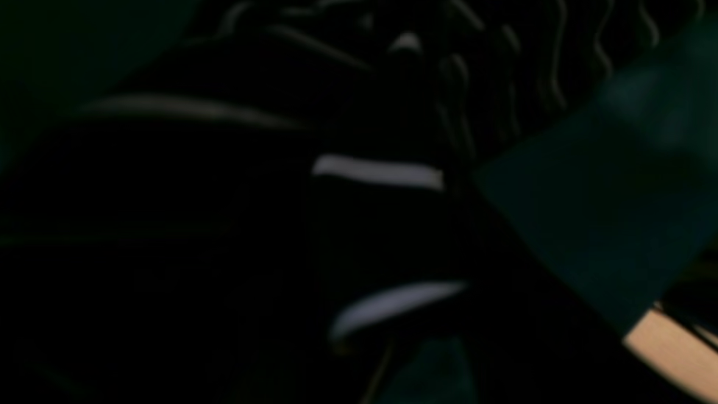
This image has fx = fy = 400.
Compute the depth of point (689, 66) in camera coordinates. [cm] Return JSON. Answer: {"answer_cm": 18.6}
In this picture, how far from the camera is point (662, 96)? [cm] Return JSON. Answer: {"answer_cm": 18.7}
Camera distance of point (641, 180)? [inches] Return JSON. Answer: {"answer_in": 7.7}
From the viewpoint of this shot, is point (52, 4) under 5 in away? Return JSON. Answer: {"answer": false}
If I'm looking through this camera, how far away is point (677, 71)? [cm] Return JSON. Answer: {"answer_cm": 18.1}
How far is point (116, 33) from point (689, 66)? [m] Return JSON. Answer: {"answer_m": 0.280}
